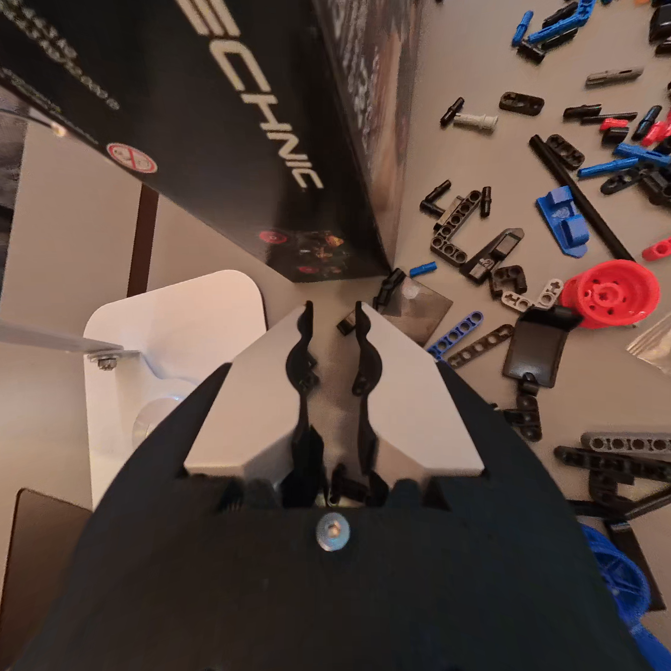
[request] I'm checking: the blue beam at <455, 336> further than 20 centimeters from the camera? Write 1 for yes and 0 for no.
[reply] 0
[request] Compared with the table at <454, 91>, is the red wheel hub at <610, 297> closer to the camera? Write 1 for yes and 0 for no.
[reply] 1
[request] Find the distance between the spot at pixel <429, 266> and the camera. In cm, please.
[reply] 16.6 centimeters
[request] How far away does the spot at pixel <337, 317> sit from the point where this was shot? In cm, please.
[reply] 18.5 centimeters
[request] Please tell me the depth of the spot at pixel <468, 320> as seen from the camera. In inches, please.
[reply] 6.3 inches
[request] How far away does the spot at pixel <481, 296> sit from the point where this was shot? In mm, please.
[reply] 163 millimeters
